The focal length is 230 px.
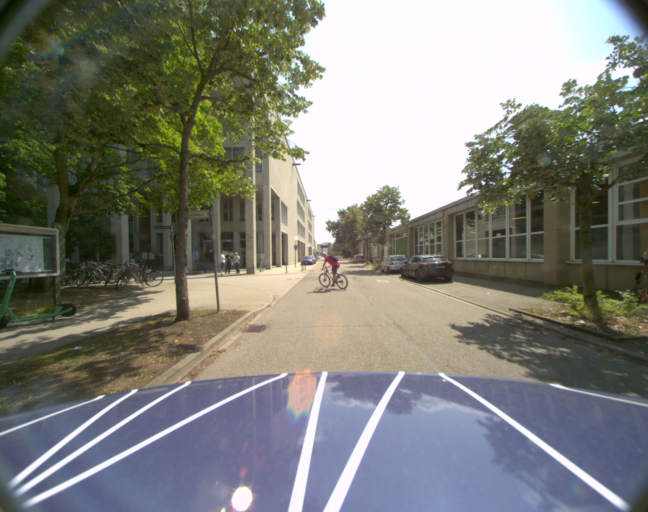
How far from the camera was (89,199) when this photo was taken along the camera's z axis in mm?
11471

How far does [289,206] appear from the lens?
117 feet

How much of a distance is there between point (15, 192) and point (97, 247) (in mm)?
14029

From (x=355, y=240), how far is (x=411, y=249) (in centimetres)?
2107

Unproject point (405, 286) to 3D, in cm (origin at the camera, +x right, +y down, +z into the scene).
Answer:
(423, 149, 1195)

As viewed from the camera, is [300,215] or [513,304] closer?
[513,304]

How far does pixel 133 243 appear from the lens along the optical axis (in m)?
29.6

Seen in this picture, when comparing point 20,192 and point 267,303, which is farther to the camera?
point 20,192

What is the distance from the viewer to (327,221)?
3005 inches

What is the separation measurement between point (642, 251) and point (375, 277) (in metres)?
12.3

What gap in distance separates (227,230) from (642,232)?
31752mm

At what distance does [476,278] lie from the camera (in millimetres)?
13660

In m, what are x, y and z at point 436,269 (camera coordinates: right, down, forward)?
(5.72, 0.54, 11.67)

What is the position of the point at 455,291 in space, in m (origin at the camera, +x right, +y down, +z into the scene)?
(5.69, 1.45, 9.94)

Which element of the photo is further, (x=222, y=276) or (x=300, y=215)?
(x=300, y=215)

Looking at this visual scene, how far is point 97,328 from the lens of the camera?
5035mm

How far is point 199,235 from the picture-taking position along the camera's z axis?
29967mm

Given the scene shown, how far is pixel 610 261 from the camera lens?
7159 millimetres

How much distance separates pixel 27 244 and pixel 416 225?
2298 centimetres

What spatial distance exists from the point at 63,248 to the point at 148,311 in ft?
9.24

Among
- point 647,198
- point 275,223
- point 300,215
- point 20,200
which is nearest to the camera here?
point 647,198

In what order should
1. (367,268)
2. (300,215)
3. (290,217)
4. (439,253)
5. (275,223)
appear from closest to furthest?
(439,253) < (367,268) < (275,223) < (290,217) < (300,215)

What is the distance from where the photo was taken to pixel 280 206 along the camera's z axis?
96.2 ft
